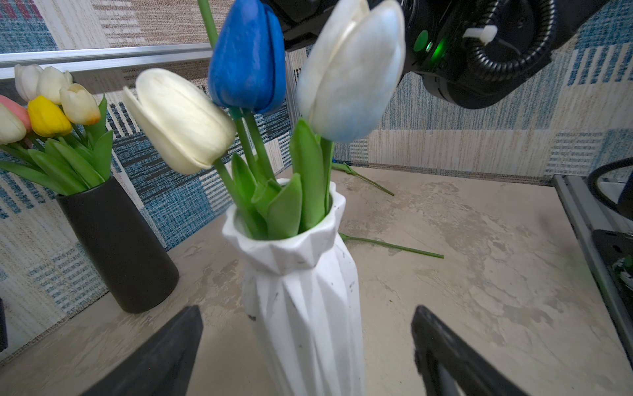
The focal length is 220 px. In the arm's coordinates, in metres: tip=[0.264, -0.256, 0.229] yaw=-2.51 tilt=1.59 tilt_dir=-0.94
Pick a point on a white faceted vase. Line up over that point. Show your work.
White faceted vase: pixel (297, 261)
Spot straight below the gripper: below the picture
Gap right in the picture ≈ 0.000 m
Gap up in the picture ≈ 0.021 m
Picture right, in the arm's axes = (cos(yaw), sin(yaw)) = (cos(-2.51), sin(-2.51)) = (-0.807, -0.590)
Picture up, in the arm's axes = (-sin(yaw), cos(yaw)) = (0.590, -0.807)
Move = gap right × picture right + gap up × picture up = 0.000 × (-0.807, -0.590) + 0.021 × (0.590, -0.807) = (0.012, -0.017) m
Goal = tip + move = (0.264, -0.256) + (0.012, -0.017) = (0.276, -0.273) m
Distance to move = √(0.012² + (-0.017)²) = 0.021 m
Lined up before moving (within 0.02 m)? 0.021 ≥ 0.02, so no
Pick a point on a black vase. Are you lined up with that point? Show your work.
Black vase: pixel (116, 240)
Spot straight below the gripper: below the picture
Gap right in the picture ≈ -0.302 m
Gap up in the picture ≈ 0.214 m
Picture right, in the arm's axes = (cos(yaw), sin(yaw)) = (cos(-2.51), sin(-2.51)) = (-0.807, -0.590)
Picture up, in the arm's axes = (-sin(yaw), cos(yaw)) = (0.590, -0.807)
Move = gap right × picture right + gap up × picture up = -0.302 × (-0.807, -0.590) + 0.214 × (0.590, -0.807) = (0.370, 0.005) m
Goal = tip + move = (0.264, -0.256) + (0.370, 0.005) = (0.634, -0.251) m
Distance to move = √(0.370² + 0.005²) = 0.370 m
Lined up (within 0.02 m)? 0.370 ≥ 0.02, so no
